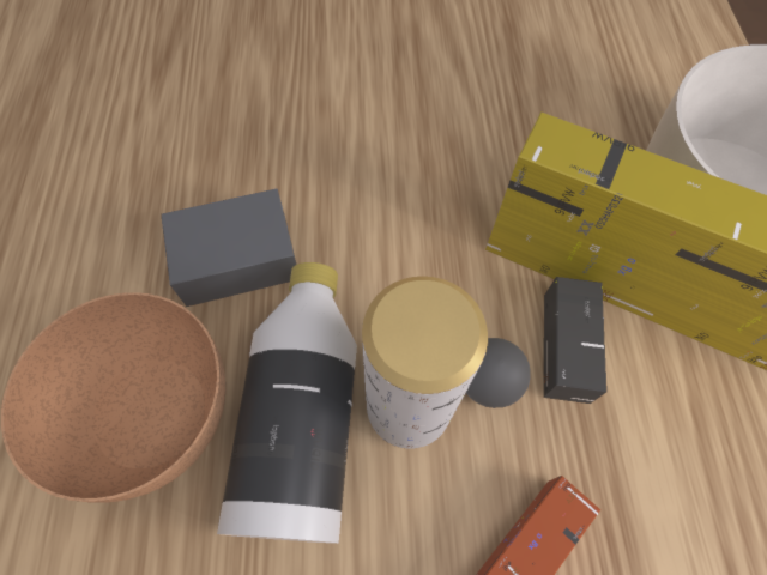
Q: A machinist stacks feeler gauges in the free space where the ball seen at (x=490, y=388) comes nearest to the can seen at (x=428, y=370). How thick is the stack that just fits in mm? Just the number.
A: 6
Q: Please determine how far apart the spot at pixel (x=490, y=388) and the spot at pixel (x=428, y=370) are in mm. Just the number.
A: 110
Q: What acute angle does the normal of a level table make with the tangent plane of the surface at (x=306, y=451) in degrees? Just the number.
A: 66
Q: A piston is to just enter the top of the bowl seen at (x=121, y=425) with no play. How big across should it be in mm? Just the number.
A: 111
